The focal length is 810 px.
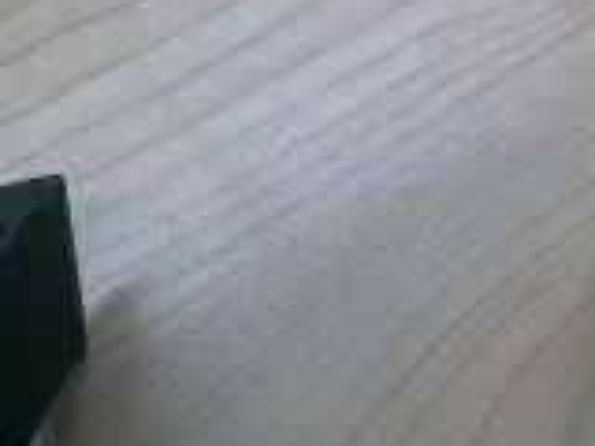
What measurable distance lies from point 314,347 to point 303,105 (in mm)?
35

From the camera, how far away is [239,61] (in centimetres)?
11.9

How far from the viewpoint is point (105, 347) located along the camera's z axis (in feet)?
0.333

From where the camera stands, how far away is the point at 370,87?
11.6cm

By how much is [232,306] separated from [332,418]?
0.063 feet

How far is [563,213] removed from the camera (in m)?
0.107

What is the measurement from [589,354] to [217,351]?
47 millimetres

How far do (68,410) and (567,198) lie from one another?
0.070 metres

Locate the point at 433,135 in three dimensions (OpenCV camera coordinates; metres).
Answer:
(0.019, -0.012, 0.112)

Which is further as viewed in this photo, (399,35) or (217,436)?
(399,35)

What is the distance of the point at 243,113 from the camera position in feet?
0.377

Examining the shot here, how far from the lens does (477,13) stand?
12.1 cm

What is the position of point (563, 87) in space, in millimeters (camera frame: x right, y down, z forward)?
(39, -20, 116)

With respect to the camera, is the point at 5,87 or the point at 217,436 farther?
the point at 5,87

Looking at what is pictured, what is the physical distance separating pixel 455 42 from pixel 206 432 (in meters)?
0.066

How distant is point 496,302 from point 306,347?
2.5cm

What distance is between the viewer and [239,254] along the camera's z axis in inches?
4.18

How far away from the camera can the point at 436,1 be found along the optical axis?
122 mm

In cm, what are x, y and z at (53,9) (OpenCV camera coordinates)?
(-3.6, -3.2, 12.3)

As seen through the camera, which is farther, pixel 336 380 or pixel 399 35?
pixel 399 35

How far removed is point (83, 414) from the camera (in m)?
0.098
